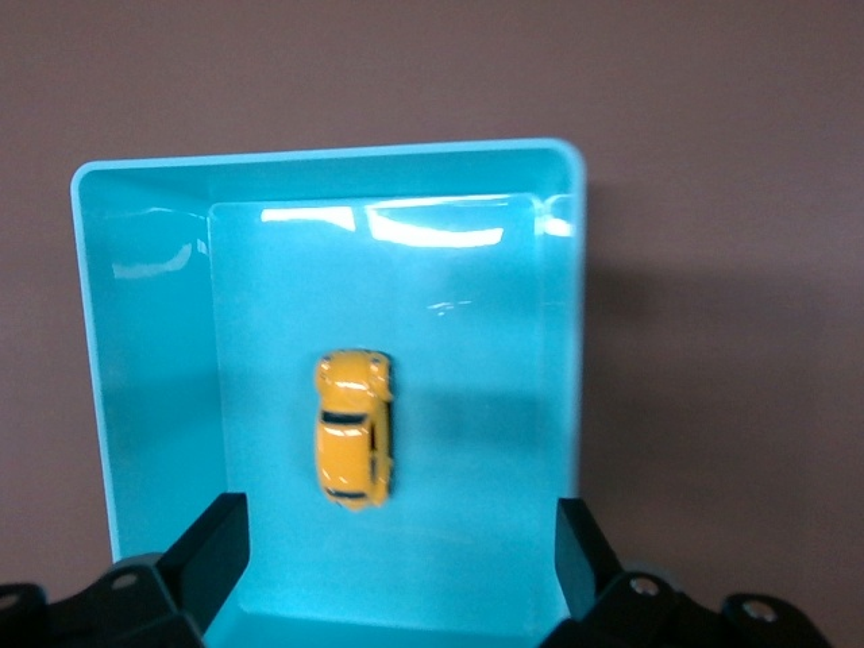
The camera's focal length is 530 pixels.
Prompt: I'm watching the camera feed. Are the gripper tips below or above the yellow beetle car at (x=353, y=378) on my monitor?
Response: The gripper tips appear below the yellow beetle car at (x=353, y=378) in the frame.

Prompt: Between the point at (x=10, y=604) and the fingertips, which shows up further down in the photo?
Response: In the photo, the point at (x=10, y=604) appears further down.

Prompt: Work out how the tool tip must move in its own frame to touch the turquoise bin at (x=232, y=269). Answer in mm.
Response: Go 126 millimeters left, 86 millimeters up and 193 millimeters forward.

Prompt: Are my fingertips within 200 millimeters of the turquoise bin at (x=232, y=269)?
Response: No.

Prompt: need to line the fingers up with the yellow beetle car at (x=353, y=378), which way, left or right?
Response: I'd say left.

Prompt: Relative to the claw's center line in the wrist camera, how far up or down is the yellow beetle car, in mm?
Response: Should be 17 millimeters up.

